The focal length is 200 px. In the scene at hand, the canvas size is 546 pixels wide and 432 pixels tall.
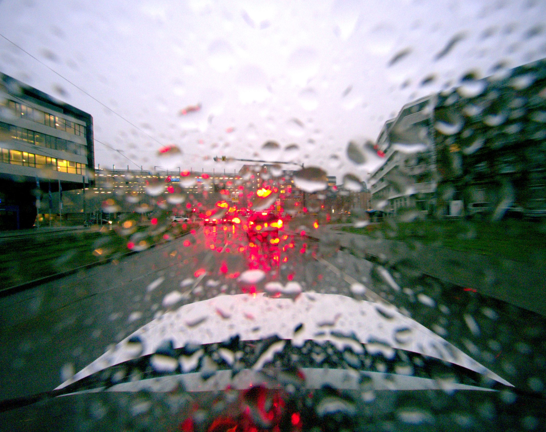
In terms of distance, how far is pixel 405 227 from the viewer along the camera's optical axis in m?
15.2

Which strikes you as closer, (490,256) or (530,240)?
(490,256)

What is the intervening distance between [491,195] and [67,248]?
42.5 m

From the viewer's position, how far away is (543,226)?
35.7 ft

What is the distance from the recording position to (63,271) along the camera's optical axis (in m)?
5.32

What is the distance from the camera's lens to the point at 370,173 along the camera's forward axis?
72.2 metres

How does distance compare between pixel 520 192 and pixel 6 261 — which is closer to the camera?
pixel 6 261

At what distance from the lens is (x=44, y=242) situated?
13.3 meters

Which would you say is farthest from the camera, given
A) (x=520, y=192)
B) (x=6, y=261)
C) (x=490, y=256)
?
(x=520, y=192)

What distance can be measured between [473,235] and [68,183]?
57198mm

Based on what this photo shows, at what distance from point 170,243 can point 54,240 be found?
10998mm

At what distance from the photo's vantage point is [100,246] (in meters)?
10.3

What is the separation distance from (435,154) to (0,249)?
22.6 meters

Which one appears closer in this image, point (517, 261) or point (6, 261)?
point (517, 261)

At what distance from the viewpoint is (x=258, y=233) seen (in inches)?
472

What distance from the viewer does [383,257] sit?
6.50 metres

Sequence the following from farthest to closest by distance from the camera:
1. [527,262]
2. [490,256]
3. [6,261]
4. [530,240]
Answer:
[530,240], [6,261], [490,256], [527,262]

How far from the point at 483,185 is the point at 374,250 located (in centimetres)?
3167

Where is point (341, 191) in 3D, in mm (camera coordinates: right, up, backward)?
(10637, 3793, -33336)

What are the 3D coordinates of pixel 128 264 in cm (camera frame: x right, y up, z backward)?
(-468, -155, -646)

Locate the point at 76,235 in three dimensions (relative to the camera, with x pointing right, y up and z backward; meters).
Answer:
(-17.40, -1.79, -17.78)

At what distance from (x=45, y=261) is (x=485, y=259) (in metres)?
13.3

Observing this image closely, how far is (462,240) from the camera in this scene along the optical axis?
8.32 metres
